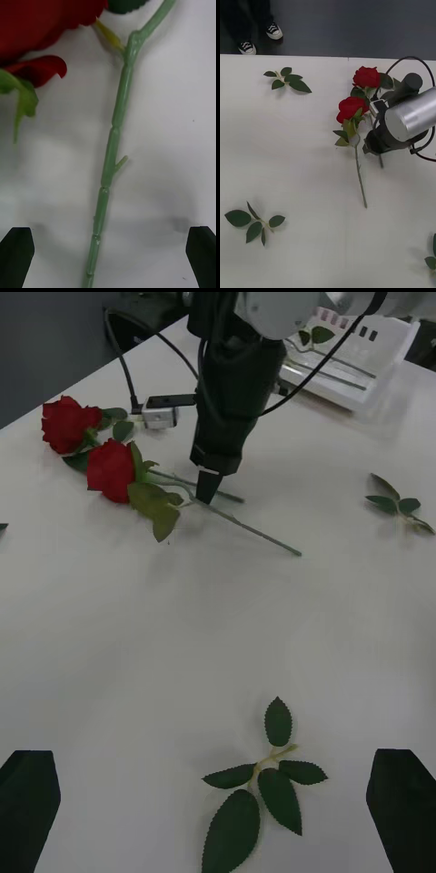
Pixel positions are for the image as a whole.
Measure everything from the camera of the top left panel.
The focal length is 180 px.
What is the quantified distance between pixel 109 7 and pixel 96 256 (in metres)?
0.14

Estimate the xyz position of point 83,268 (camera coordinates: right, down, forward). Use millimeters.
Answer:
(-15, 84, 119)

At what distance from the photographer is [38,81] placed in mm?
88

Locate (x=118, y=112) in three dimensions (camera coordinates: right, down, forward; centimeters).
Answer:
(0.6, -1.6, 8.8)

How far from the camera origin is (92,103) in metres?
0.09

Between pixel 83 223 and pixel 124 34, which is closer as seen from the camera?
pixel 124 34

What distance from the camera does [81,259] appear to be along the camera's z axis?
117 millimetres

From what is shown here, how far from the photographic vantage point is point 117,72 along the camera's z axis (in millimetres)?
87

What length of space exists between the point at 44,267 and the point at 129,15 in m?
0.16

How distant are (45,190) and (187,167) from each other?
0.272 ft

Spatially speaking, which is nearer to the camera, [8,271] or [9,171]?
[8,271]

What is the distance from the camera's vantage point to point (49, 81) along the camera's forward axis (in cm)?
9.0

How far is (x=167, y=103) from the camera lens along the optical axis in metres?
0.09

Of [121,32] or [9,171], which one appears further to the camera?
[9,171]

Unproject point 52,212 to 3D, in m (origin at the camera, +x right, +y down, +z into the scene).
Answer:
(-0.034, 0.042, 0.110)

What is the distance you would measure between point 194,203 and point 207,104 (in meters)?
0.06

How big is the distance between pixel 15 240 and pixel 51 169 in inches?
1.51

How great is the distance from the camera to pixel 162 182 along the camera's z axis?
0.327ft

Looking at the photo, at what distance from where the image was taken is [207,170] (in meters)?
0.10

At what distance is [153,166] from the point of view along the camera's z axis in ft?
0.32

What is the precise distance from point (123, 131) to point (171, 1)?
0.06m
